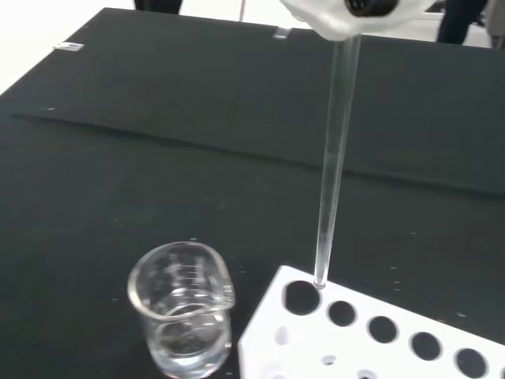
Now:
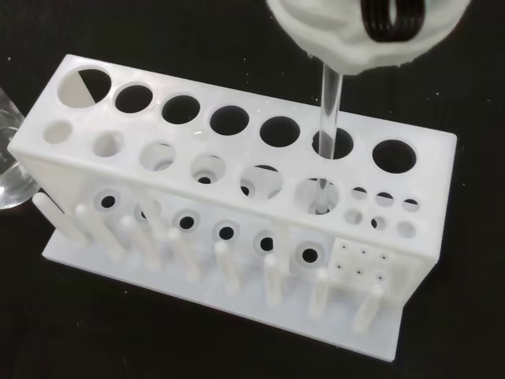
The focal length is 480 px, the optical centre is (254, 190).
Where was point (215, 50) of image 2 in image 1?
[367, 255]
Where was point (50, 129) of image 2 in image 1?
[277, 331]
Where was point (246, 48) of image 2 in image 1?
[395, 258]
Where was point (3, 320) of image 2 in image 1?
out of view
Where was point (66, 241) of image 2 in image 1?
out of view
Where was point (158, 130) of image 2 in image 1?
[370, 347]
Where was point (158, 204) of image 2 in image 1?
out of view
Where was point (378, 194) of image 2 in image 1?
out of view
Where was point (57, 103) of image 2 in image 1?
[282, 309]
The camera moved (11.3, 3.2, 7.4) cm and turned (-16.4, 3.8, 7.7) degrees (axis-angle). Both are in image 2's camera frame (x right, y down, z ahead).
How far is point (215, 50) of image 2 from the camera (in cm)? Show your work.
In image 1: (367, 255)
Lens distortion: small
With the camera's turn undone = (367, 255) rotated by (16.4, -3.8, -7.7) degrees = (333, 103)
Shift in x = 333 - 215 = 118 px
Pixels from centre = 333 - 254 = 79 px
Depth = (focal length * move right - pixels from centre * move ahead) / shift = (480 * 11.3 - 79 * 7.4) / 118 = (5424 - 584.6) / 118 = 4839.4 / 118 = 41.0 cm
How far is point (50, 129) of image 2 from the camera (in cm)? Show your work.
In image 1: (277, 331)
Lens distortion: small
With the camera's turn undone = (277, 331) rotated by (16.4, -3.8, -7.7) degrees = (254, 188)
Shift in x = 254 - 50 = 204 px
Pixels from centre = 254 - 254 = 0 px
Depth = (focal length * move right - pixels from centre * move ahead) / shift = (480 * 11.3 - 0 * 7.4) / 204 = (5424 - 0) / 204 = 5424 / 204 = 26.6 cm
